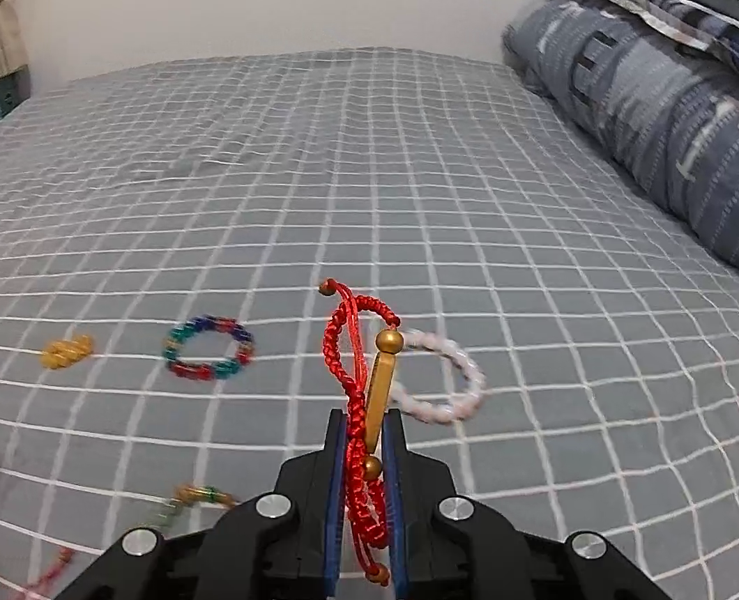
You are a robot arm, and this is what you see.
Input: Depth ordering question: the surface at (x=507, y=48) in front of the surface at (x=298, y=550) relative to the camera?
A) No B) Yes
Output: A) No
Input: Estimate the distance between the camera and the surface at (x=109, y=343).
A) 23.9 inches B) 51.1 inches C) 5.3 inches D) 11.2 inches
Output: D) 11.2 inches
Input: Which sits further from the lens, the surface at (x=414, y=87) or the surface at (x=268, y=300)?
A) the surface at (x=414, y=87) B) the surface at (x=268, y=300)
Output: A) the surface at (x=414, y=87)
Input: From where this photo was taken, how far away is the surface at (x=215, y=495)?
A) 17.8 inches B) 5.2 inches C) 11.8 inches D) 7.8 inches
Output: D) 7.8 inches
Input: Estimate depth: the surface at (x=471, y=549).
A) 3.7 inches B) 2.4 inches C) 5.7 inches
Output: B) 2.4 inches
